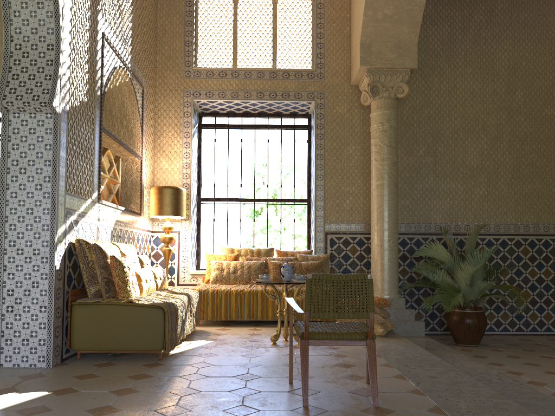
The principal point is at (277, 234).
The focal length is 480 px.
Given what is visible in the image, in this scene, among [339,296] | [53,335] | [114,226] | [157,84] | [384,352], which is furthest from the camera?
[157,84]

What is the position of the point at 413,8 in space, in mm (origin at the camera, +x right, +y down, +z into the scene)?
(2720, -4527, 9614)

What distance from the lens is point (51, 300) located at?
19.0 feet

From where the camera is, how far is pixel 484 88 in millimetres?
11172

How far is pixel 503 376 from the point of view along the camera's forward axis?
6.32 meters

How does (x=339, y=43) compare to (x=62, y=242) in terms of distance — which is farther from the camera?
(x=339, y=43)

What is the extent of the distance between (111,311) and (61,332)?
0.66 metres

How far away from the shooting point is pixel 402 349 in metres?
7.20

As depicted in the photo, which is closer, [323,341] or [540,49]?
[323,341]

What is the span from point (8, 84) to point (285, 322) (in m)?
5.07

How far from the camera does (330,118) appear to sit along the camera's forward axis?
11.1 metres

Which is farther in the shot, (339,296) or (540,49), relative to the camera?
(540,49)

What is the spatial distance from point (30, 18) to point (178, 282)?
6.22 meters

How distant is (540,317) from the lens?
10.9 metres

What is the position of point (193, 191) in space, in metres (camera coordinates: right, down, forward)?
(-1.96, -1.02, 11.25)

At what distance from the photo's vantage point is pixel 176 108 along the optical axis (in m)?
11.0

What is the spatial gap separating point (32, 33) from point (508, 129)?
32.4 ft

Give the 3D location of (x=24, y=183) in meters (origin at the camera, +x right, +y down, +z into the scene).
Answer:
(-3.10, -0.63, 5.87)

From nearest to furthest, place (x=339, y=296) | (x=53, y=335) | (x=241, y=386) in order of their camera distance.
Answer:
1. (x=339, y=296)
2. (x=241, y=386)
3. (x=53, y=335)

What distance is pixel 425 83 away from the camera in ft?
36.6

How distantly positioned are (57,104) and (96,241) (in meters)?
1.96

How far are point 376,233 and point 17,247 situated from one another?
6774mm

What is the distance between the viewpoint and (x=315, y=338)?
4586 mm
